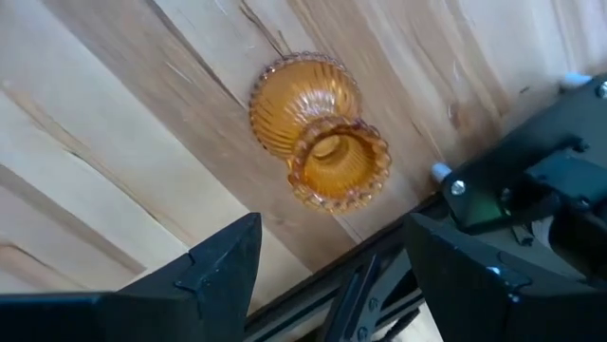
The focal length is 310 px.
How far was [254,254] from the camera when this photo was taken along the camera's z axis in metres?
0.095

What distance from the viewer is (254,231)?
0.308ft

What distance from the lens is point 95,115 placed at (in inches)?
6.89

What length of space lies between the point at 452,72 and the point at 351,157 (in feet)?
0.386

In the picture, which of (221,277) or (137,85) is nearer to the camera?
(221,277)

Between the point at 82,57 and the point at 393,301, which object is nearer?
the point at 82,57

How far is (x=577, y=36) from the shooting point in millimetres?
196

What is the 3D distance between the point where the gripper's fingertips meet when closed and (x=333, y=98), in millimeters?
74

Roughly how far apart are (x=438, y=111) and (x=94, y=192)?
229 millimetres

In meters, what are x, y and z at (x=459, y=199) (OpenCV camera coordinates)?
(0.099, 0.018, 0.203)

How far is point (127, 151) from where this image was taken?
18.6 centimetres

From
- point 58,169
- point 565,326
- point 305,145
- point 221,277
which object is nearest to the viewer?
point 565,326

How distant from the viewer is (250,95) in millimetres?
183

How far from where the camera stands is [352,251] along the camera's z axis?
239 mm

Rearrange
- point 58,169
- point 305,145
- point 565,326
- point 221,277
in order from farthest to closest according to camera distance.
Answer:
point 58,169 > point 305,145 > point 221,277 > point 565,326

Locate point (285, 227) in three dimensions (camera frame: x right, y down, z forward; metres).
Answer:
(-0.018, 0.041, 0.225)

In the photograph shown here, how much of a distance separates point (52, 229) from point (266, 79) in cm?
17.2

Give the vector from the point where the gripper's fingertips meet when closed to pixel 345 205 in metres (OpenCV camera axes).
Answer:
(0.003, -0.005, 0.010)

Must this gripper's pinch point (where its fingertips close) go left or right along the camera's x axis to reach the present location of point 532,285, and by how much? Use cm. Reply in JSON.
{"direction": "right", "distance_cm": 3.2}

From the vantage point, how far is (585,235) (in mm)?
158

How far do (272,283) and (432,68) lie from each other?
0.194 m

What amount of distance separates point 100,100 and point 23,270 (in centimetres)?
13.7

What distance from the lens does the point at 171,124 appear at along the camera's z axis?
18.4 cm

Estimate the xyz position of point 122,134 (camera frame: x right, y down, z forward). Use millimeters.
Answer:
(-111, -22, 181)

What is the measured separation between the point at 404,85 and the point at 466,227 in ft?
0.345

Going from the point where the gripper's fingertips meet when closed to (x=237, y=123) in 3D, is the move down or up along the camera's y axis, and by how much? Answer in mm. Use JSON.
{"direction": "up", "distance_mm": 48}

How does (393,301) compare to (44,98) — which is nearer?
(44,98)
